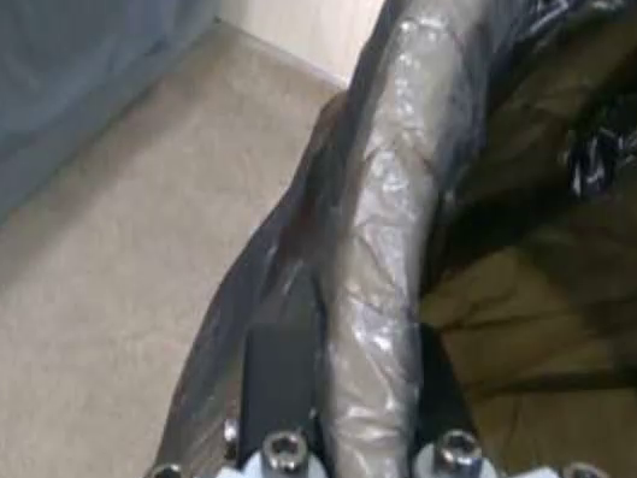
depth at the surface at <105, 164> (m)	0.824
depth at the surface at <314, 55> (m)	1.134
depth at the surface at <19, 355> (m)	0.600
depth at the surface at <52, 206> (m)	0.745
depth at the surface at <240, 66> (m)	1.083
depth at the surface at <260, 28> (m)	1.146
